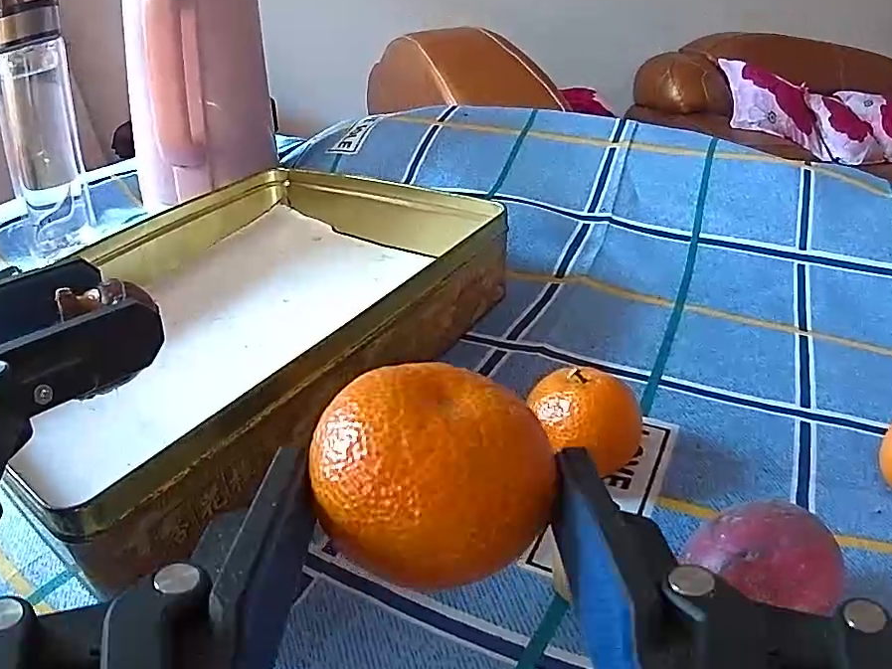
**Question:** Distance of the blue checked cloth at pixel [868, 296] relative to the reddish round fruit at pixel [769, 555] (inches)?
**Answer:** 11

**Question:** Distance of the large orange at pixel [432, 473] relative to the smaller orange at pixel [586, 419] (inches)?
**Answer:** 5

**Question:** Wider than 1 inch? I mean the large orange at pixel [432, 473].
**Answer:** yes

